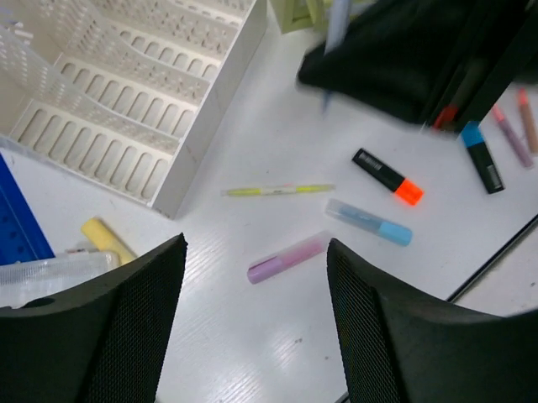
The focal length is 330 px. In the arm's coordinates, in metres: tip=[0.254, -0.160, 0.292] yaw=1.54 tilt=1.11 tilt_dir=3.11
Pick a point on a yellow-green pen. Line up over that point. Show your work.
Yellow-green pen: at (277, 191)
Spot straight below the gripper: (260, 267)
Error right in the image ≈ 0.021 m
Error up in the image ≈ 0.104 m
Image right, in the arm's axes = (cos(yaw), sin(yaw)) = (cos(1.54), sin(1.54)) = (0.031, 1.000)
Image up, in the arm's axes = (-sin(yaw), cos(yaw)) = (-1.000, 0.031)
Move = error right × image right + error up × image up = 0.021 × (0.031, 1.000) + 0.104 × (-1.000, 0.031) = (-0.103, 0.024) m
New position = tip + move = (0.254, -0.160) + (-0.103, 0.024) = (0.151, -0.136) m
Distance to move = √((-0.103)² + 0.024²) = 0.106 m
Lined up before moving (within 0.02 m)? 0.106 ≥ 0.02, so no
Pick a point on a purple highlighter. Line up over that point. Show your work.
Purple highlighter: at (286, 257)
Spot straight below the gripper: (260, 267)
Error right in the image ≈ 0.032 m
Error up in the image ≈ 0.013 m
Image right, in the arm's axes = (cos(yaw), sin(yaw)) = (cos(1.54), sin(1.54)) = (0.031, 1.000)
Image up, in the arm's axes = (-sin(yaw), cos(yaw)) = (-1.000, 0.031)
Move = error right × image right + error up × image up = 0.032 × (0.031, 1.000) + 0.013 × (-1.000, 0.031) = (-0.012, 0.032) m
New position = tip + move = (0.254, -0.160) + (-0.012, 0.032) = (0.242, -0.128) m
Distance to move = √((-0.012)² + 0.032²) = 0.034 m
Lined up before moving (within 0.02 m)? 0.034 ≥ 0.02, so no
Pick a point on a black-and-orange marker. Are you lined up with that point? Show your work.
Black-and-orange marker: at (387, 176)
Spot straight below the gripper: (260, 267)
Error right in the image ≈ 0.168 m
Error up in the image ≈ 0.123 m
Image right, in the arm's axes = (cos(yaw), sin(yaw)) = (cos(1.54), sin(1.54)) = (0.031, 1.000)
Image up, in the arm's axes = (-sin(yaw), cos(yaw)) = (-1.000, 0.031)
Move = error right × image right + error up × image up = 0.168 × (0.031, 1.000) + 0.123 × (-1.000, 0.031) = (-0.118, 0.172) m
New position = tip + move = (0.254, -0.160) + (-0.118, 0.172) = (0.136, 0.012) m
Distance to move = √((-0.118)² + 0.172²) = 0.209 m
Lined up (within 0.02 m)? 0.209 ≥ 0.02, so no
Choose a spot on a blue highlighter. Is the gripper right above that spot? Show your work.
Blue highlighter: at (368, 222)
Spot straight below the gripper: (260, 267)
Error right in the image ≈ 0.140 m
Error up in the image ≈ 0.061 m
Image right, in the arm's axes = (cos(yaw), sin(yaw)) = (cos(1.54), sin(1.54)) = (0.031, 1.000)
Image up, in the arm's axes = (-sin(yaw), cos(yaw)) = (-1.000, 0.031)
Move = error right × image right + error up × image up = 0.140 × (0.031, 1.000) + 0.061 × (-1.000, 0.031) = (-0.057, 0.142) m
New position = tip + move = (0.254, -0.160) + (-0.057, 0.142) = (0.197, -0.018) m
Distance to move = √((-0.057)² + 0.142²) = 0.153 m
Lined up (within 0.02 m)? 0.153 ≥ 0.02, so no
